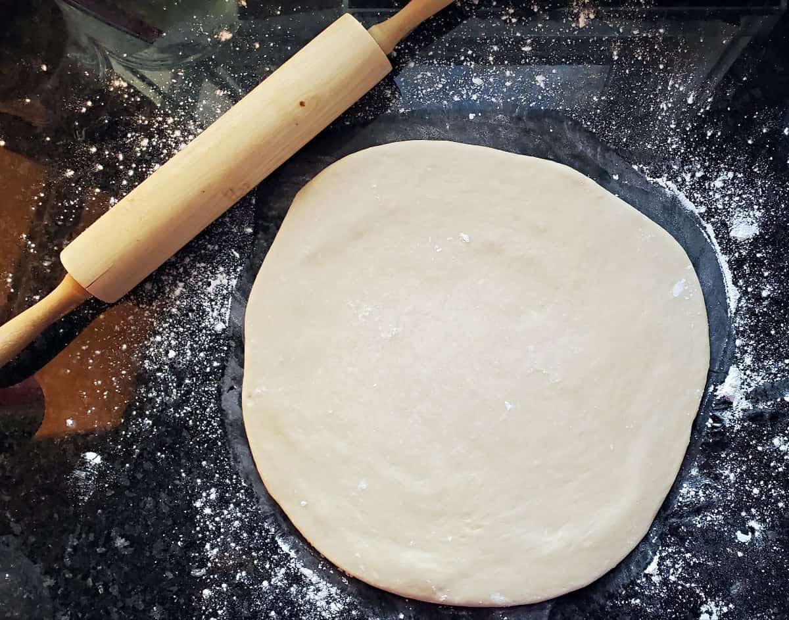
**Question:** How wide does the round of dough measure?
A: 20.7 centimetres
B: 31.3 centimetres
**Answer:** B

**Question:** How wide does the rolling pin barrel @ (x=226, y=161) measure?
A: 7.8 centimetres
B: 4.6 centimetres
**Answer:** B

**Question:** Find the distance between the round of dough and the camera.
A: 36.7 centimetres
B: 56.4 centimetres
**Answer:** B

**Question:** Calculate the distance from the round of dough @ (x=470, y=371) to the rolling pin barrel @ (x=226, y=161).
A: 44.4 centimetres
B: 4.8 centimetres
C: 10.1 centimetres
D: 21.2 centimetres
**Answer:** D

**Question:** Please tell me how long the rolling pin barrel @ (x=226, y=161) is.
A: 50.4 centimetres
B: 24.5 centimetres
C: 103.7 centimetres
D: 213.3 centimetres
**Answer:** B

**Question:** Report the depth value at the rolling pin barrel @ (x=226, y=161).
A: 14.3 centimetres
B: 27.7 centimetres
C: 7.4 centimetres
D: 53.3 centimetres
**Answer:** D

